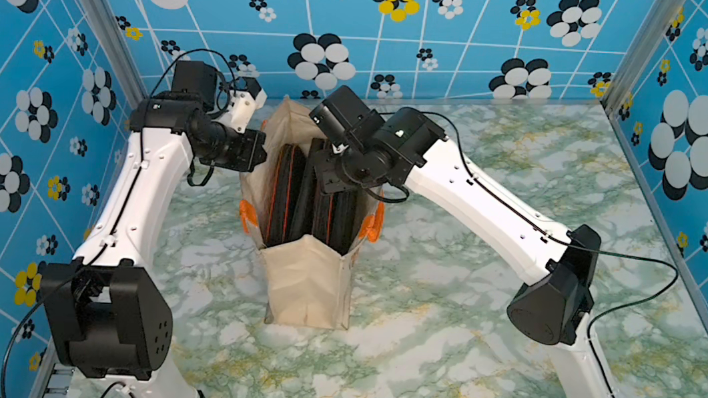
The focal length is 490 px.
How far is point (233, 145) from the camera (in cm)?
73.1
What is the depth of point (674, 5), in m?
1.010
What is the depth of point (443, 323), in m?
0.882
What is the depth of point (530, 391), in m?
0.813
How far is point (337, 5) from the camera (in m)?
1.062
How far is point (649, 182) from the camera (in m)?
1.117
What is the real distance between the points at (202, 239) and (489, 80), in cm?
77.7
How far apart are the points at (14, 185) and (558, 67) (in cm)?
115.6
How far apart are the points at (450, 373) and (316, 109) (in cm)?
52.1
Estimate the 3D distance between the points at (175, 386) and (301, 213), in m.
0.323
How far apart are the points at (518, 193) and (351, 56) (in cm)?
49.1
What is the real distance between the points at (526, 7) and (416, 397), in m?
0.809
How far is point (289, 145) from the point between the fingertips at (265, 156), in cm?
9.0
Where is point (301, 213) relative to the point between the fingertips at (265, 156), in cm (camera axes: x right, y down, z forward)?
6.2, 9.6, -1.4
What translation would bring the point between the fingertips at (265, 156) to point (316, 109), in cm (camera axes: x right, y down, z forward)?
10.1, -6.5, -22.3
